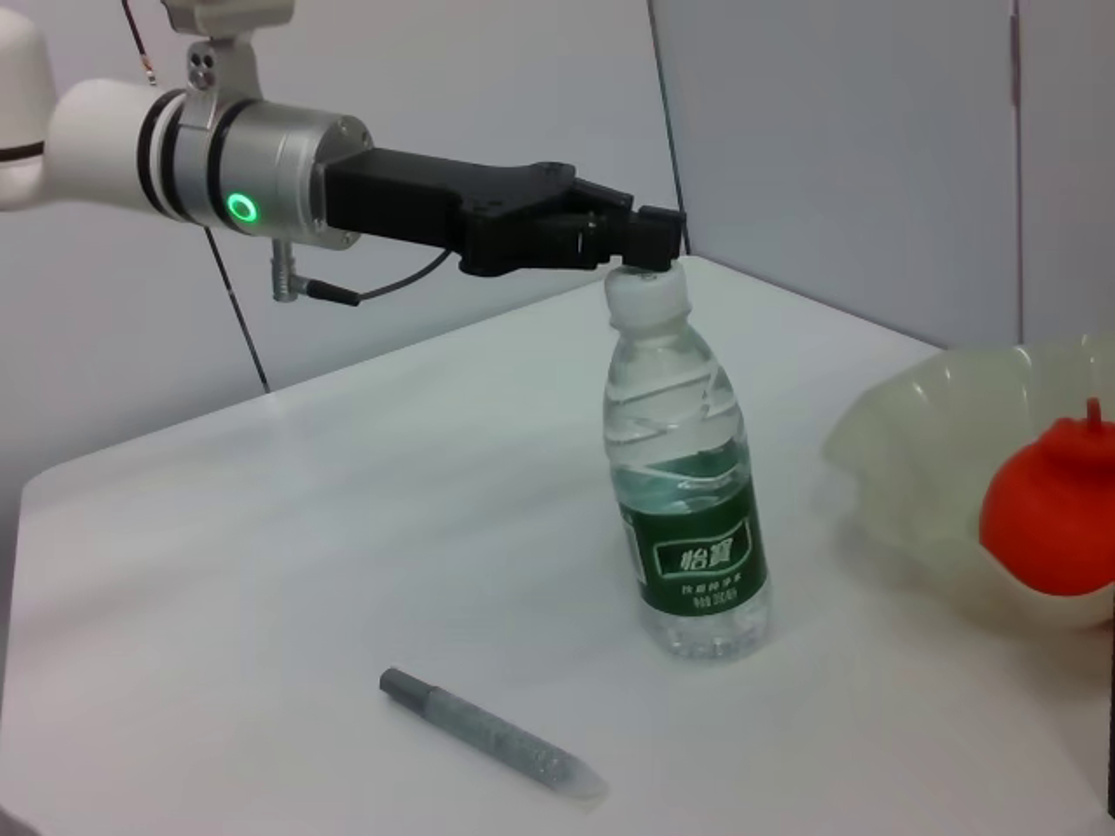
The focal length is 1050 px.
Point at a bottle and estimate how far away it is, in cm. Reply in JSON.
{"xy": [689, 505], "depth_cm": 43.3}
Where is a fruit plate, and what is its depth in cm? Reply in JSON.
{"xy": [906, 453], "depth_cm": 53.7}
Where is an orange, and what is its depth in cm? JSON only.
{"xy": [1054, 505], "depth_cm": 44.1}
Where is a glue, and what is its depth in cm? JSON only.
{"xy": [497, 741], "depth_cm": 43.7}
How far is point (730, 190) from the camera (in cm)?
87.7
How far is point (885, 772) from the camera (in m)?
0.40
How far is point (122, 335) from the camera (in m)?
0.82
